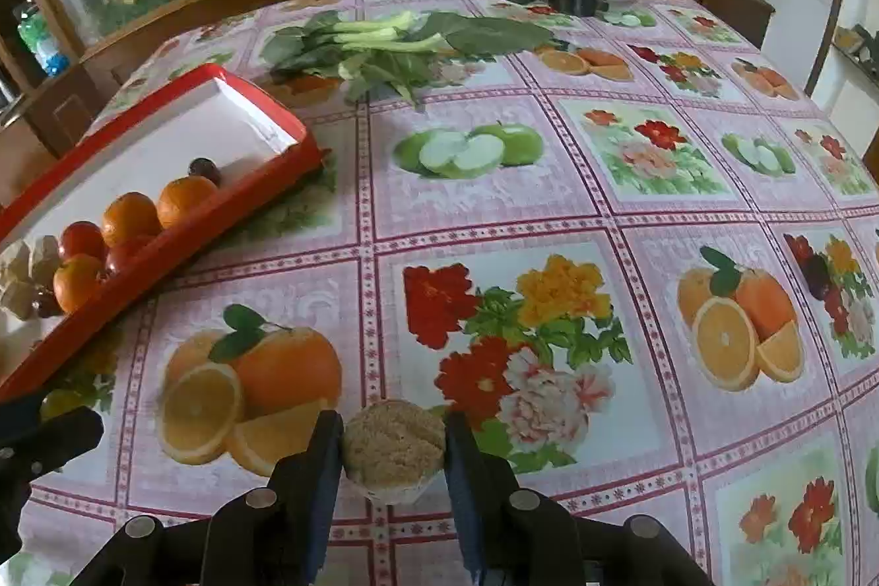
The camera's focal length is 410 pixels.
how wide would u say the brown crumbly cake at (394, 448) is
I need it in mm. 27 millimeters
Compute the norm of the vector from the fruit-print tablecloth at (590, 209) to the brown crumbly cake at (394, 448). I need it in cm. 15 centimeters
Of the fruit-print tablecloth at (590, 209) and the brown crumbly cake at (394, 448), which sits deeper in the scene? The fruit-print tablecloth
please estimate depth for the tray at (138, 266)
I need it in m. 0.17 meters
